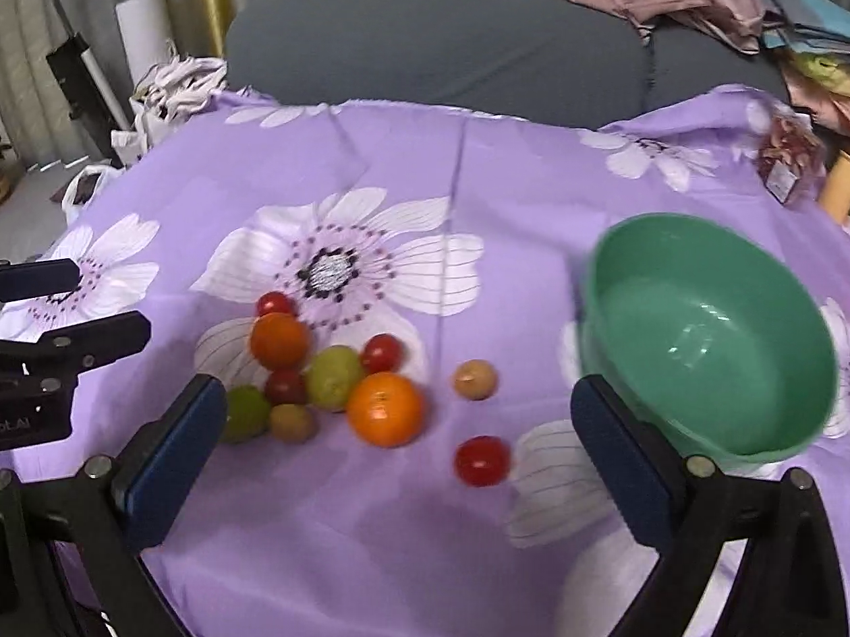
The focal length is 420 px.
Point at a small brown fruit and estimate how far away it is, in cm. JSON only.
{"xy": [474, 380], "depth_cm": 24.5}
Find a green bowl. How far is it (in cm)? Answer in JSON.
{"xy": [705, 331], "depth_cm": 26.8}
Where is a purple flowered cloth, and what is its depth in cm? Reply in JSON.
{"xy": [375, 198], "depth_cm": 40.1}
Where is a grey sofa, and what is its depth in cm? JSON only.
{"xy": [469, 43], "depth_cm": 57.7}
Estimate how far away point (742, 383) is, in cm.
22.8
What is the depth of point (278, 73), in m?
0.68
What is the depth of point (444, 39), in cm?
58.6
